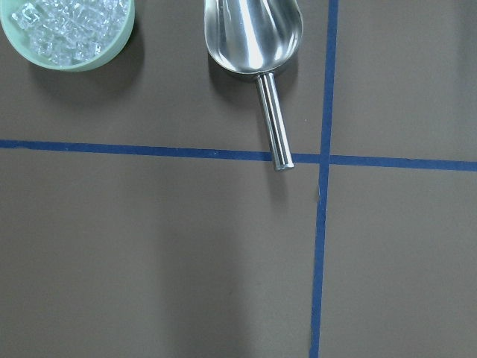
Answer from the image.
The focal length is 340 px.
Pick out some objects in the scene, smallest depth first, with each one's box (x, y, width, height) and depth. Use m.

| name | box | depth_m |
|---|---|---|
| light green bowl | [0, 0, 135, 72] | 0.345 |
| metal scoop | [204, 0, 99, 171] | 0.350 |
| clear ice cube | [73, 41, 28, 21] | 0.351 |
| clear ice cube | [49, 43, 24, 23] | 0.352 |
| clear ice cube | [30, 25, 24, 32] | 0.355 |
| clear ice cube | [11, 2, 29, 28] | 0.355 |
| clear ice cube | [58, 20, 34, 26] | 0.355 |
| clear ice cube | [73, 6, 36, 28] | 0.355 |
| clear ice cube | [44, 16, 23, 18] | 0.356 |

